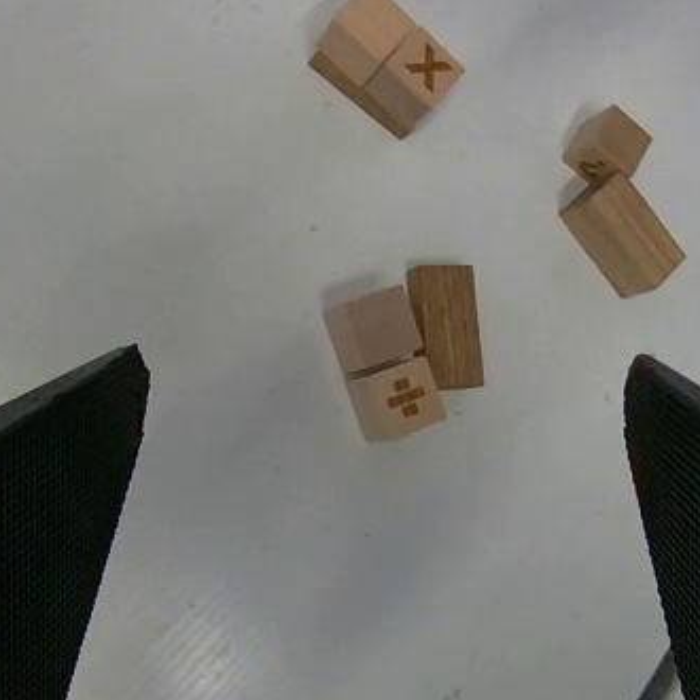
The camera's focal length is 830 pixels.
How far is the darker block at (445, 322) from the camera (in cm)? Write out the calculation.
Actual span: about 6.0 cm
Edges: (439, 264), (452, 388)
Span in pixels = sqrt((452 - 439)^2 + (388 - 264)^2) = 125 px
Distance = focal length * actual span / span in pixels = 830 * 6.0 / 125 = 39.8 cm
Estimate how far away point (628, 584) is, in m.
0.42
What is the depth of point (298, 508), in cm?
36.5
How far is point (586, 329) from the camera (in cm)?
44.4
